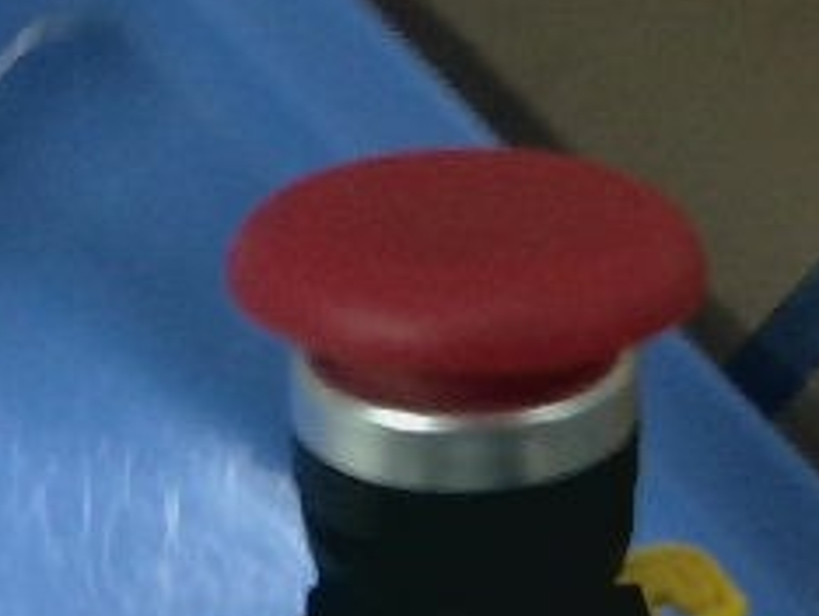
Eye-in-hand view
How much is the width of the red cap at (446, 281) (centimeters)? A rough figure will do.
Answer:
Somewhere near 4 cm.
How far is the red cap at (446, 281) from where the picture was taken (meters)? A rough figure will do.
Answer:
Looks like 0.13 m.
